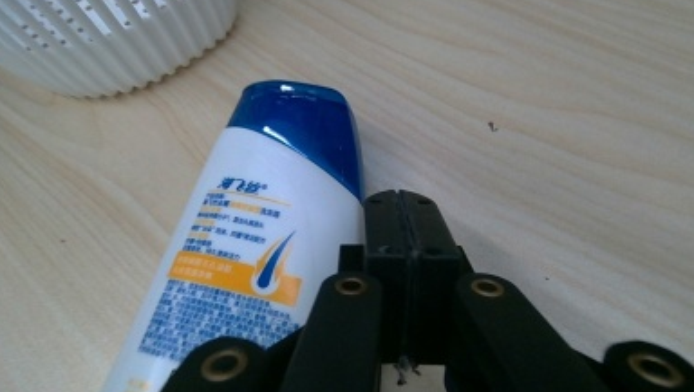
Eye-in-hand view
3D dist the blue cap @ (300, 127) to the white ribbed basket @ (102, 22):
95 mm
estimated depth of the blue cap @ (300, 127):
122 mm
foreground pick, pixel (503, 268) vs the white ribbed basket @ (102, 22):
pixel (503, 268)
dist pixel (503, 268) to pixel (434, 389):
49 mm
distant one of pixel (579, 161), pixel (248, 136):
pixel (579, 161)
